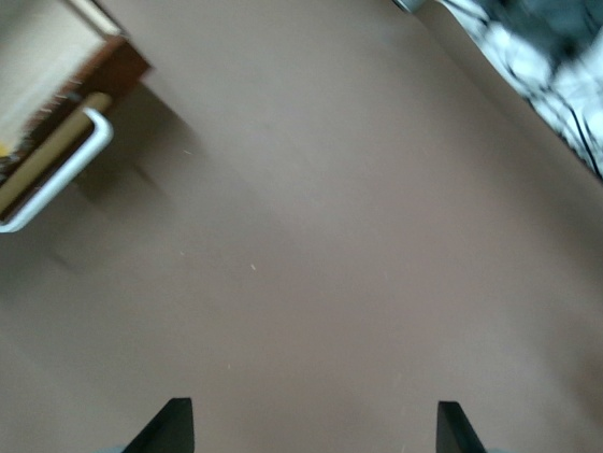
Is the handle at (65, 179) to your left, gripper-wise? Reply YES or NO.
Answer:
YES.
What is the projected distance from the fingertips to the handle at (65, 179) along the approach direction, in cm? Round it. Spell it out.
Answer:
Twenty-nine centimetres.
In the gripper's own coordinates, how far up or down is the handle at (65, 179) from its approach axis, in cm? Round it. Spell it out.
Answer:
Eleven centimetres up.
